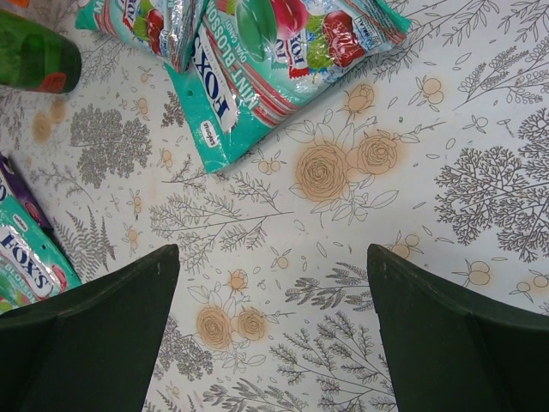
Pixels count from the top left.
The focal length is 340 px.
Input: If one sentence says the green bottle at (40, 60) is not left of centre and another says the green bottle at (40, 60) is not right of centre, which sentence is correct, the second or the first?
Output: the second
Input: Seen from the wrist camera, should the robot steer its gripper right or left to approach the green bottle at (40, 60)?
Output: left
